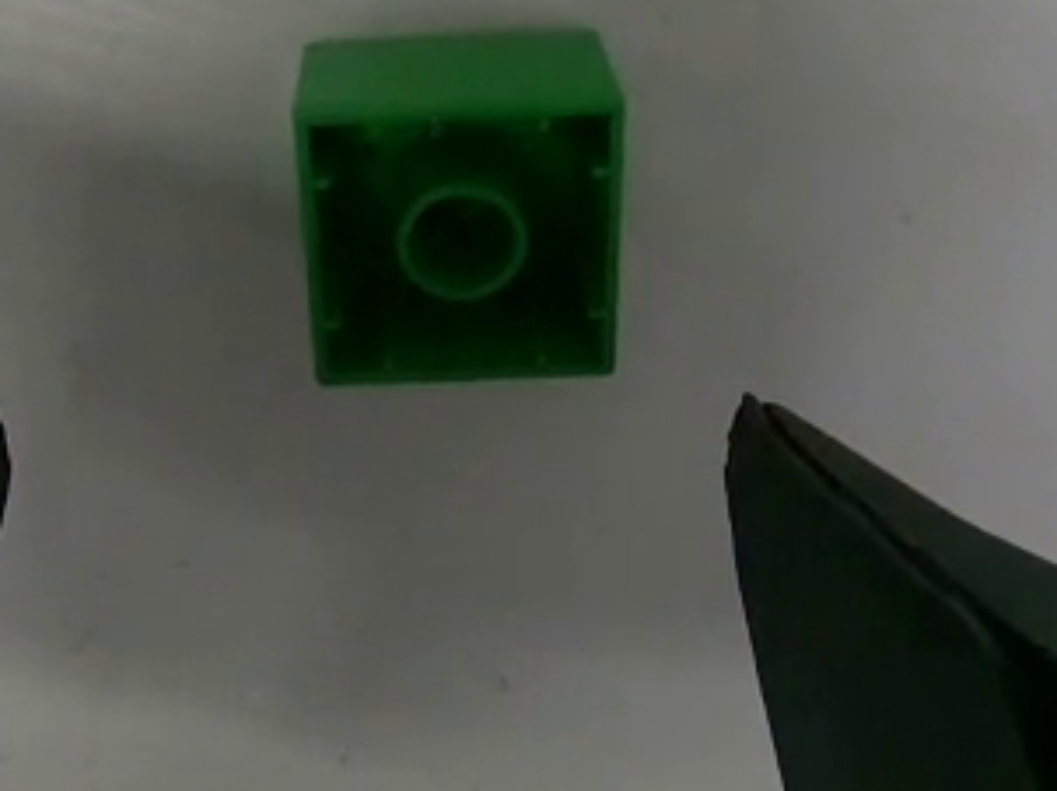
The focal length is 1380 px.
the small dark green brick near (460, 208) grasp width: 0.031 metres
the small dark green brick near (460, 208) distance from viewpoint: 0.140 metres
